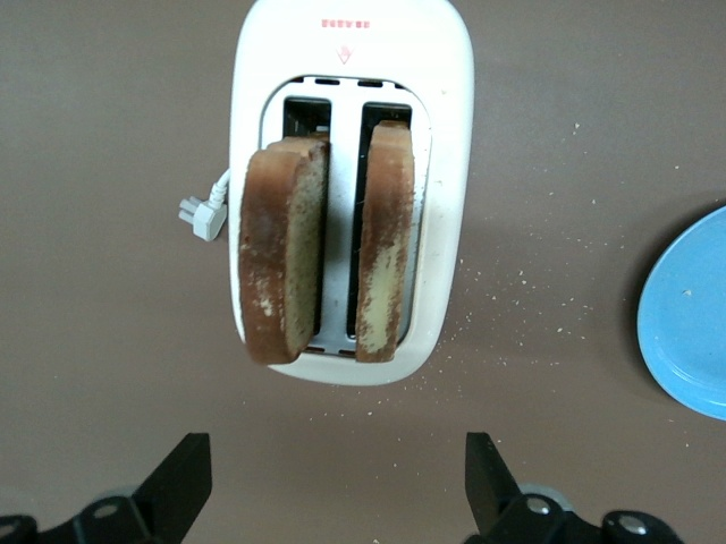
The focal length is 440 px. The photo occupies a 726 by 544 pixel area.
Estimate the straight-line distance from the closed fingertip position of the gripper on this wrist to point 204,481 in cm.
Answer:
4.8

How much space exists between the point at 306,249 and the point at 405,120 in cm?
8.6

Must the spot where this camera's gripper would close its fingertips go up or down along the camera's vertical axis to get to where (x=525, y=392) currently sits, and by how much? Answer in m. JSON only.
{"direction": "down", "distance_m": 0.049}

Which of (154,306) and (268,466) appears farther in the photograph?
(268,466)

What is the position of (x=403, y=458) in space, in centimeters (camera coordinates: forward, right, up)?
(45.3, 3.8, -18.8)

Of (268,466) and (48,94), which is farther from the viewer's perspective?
(268,466)

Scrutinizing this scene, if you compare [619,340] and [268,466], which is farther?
[268,466]

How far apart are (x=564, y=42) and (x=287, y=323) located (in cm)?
32.2

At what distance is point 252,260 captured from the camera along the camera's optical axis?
17.1 cm

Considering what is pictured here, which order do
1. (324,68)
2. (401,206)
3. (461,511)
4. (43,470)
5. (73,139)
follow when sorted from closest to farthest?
(401,206), (324,68), (73,139), (461,511), (43,470)

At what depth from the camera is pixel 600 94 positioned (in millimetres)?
352

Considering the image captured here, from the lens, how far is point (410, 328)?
24.5 centimetres

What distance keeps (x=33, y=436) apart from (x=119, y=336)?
179 mm

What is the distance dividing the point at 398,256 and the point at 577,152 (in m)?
0.274

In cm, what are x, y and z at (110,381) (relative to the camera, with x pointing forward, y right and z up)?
(46.8, -27.5, -11.2)

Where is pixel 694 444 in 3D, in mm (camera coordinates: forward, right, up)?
(415, 312, -160)

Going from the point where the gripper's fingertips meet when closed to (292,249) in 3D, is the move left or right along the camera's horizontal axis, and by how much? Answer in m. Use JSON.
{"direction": "left", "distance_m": 0.021}

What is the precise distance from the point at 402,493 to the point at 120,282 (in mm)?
363

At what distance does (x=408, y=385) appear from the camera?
1.420 feet

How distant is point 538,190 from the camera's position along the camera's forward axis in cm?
37.5

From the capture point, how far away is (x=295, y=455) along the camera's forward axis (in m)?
0.466

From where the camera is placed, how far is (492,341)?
41.2 cm

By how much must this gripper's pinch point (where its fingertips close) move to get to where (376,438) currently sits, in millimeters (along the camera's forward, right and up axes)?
(287, 20, -103)

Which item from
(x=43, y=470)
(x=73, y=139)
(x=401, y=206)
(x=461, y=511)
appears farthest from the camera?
(x=43, y=470)

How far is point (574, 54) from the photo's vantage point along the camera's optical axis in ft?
1.139

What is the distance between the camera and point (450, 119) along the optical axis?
0.714 ft

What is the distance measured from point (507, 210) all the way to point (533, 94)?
9.6 centimetres
